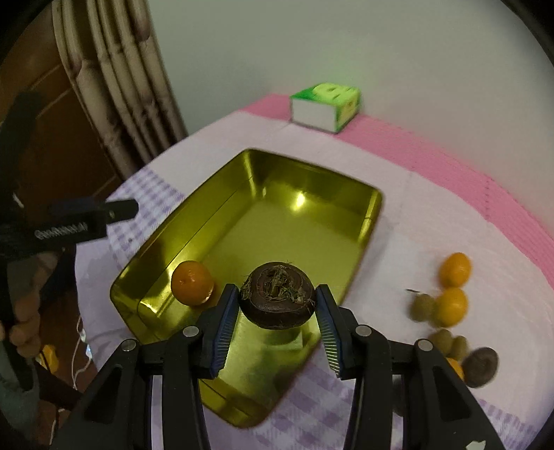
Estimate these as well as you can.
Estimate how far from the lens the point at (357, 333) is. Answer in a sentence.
The range from the camera to the point at (357, 333) is 7.0cm.
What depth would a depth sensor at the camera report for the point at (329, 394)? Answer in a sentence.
The point at (329, 394) has a depth from the camera of 13.0cm.
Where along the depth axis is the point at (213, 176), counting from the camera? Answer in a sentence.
Along the camera's viewing axis, the point at (213, 176) is 23.0cm out.
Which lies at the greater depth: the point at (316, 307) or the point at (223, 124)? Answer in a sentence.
Comparing the point at (223, 124) and the point at (316, 307), the more distant object is the point at (223, 124).
